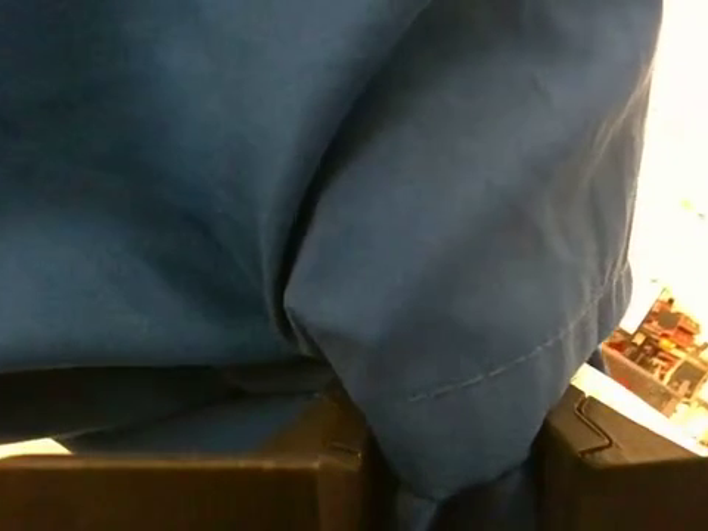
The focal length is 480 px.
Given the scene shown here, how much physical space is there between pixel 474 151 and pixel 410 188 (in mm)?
10

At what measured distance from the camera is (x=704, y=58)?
2.844 metres

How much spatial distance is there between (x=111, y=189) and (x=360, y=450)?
6.4 centimetres

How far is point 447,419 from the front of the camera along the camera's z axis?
2.65 inches

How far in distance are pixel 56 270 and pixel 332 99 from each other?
59 millimetres

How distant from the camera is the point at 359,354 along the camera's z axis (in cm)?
6.8

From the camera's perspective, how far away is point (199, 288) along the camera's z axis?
0.089m

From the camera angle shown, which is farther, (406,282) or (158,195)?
(158,195)

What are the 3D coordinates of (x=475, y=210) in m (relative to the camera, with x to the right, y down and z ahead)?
(0.017, -0.008, 0.065)

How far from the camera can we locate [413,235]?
6.6 centimetres

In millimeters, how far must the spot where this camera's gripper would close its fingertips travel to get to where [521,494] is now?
42

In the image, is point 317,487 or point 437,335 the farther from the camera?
point 437,335

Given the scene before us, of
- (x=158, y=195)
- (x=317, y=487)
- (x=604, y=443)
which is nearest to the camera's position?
(x=317, y=487)

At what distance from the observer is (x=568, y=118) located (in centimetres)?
6.7

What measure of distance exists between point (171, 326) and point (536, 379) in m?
0.063

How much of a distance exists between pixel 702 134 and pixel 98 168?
4323 millimetres

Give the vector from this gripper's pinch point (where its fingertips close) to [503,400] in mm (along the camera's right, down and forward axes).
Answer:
(3, 0, -40)

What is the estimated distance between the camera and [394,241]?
6.6cm

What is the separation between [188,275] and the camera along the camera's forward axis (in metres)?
0.089

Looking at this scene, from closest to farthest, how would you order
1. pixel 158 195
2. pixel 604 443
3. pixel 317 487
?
pixel 317 487, pixel 604 443, pixel 158 195

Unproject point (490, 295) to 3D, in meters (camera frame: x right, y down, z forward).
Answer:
(0.020, 0.004, 0.067)

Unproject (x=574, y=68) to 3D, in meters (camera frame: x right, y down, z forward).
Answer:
(0.032, -0.029, 0.067)

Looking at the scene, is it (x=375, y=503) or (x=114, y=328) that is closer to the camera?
(x=375, y=503)

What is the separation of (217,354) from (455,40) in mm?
66

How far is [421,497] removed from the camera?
70 millimetres
